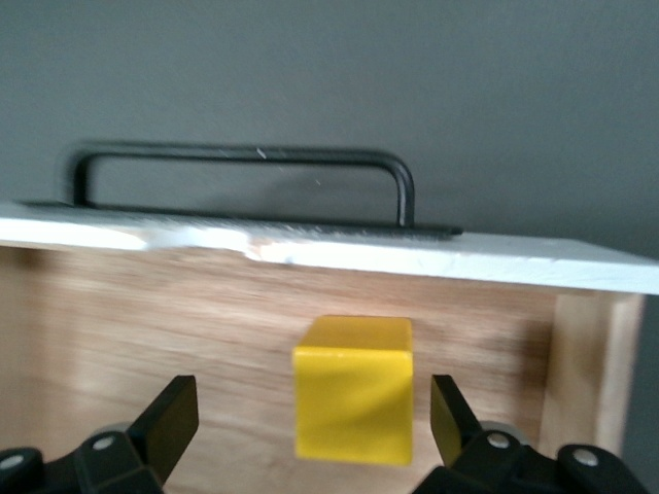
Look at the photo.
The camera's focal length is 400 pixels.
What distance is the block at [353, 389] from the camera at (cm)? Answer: 16 centimeters
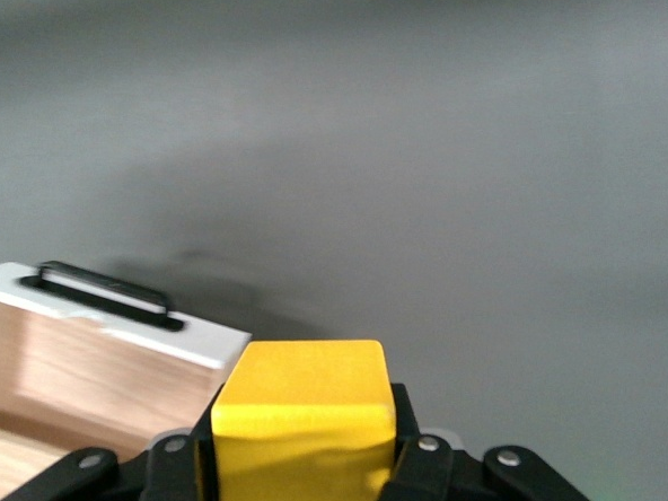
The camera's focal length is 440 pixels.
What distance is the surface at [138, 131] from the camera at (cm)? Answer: 58 centimeters
